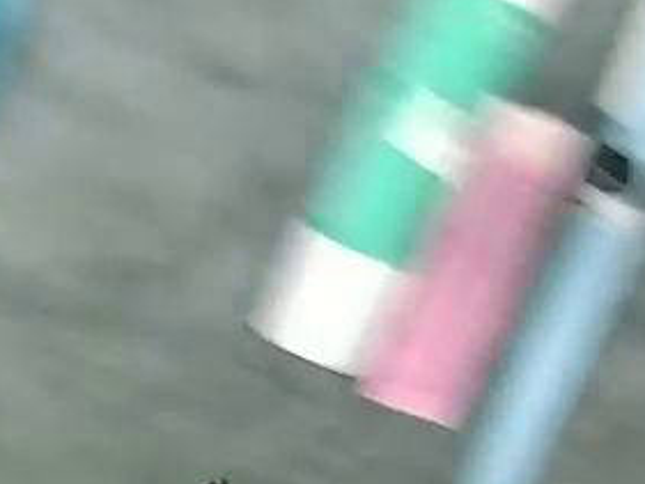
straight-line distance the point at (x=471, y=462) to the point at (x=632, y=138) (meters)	0.072
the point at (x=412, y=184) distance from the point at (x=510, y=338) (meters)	0.044
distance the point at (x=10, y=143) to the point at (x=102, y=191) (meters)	0.018
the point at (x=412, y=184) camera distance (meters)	0.182
